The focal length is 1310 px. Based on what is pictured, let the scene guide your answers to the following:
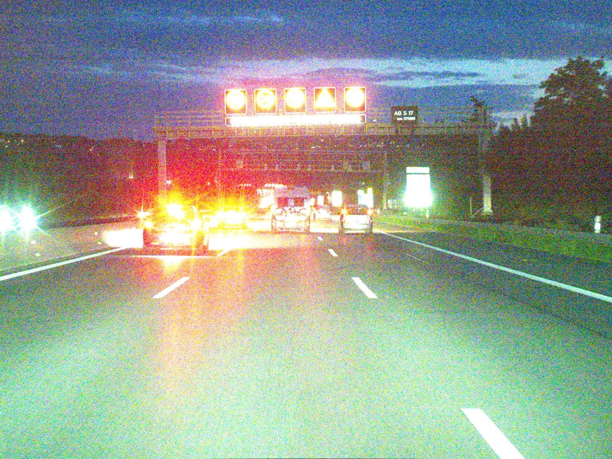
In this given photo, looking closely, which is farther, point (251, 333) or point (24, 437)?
point (251, 333)

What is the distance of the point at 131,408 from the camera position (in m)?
9.74

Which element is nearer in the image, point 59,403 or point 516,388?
point 59,403

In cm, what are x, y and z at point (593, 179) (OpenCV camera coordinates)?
(1356, -234, 6196)

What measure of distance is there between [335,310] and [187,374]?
7334 mm

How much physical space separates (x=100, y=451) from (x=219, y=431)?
946 millimetres

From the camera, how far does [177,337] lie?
14672mm

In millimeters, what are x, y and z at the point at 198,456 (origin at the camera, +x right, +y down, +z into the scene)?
(-646, 1360, 7893)

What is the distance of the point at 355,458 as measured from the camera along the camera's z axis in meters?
7.82

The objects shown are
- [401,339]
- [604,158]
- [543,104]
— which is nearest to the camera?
[401,339]

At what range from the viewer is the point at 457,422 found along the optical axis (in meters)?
9.25

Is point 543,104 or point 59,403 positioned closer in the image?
point 59,403

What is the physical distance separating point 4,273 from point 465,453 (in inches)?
803

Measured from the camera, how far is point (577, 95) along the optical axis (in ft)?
239

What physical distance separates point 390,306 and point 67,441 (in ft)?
37.4

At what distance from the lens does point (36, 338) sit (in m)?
14.5

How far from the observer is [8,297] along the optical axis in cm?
2043

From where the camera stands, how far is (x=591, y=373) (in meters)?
12.0

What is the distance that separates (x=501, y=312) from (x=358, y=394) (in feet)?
27.8

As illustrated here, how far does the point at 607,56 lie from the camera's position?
73333mm

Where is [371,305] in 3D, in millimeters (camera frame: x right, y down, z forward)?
(982, 1130, 19496)

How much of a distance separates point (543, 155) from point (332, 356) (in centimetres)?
6045

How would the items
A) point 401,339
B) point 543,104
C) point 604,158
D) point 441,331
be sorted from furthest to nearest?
point 543,104, point 604,158, point 441,331, point 401,339
